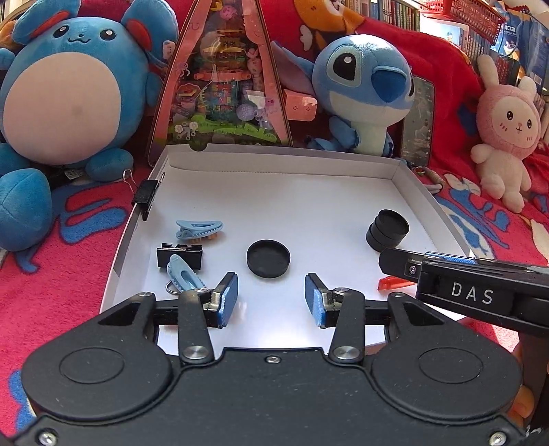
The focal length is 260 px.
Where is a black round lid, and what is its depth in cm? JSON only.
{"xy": [267, 257], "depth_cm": 19.8}
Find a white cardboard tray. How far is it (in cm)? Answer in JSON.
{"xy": [317, 202], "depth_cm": 26.7}
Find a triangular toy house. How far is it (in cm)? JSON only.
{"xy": [222, 87], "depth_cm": 25.5}
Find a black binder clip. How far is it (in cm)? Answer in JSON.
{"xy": [143, 197], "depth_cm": 18.8}
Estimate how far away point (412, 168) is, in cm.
38.7
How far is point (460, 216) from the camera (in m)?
0.298
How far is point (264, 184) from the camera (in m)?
0.277
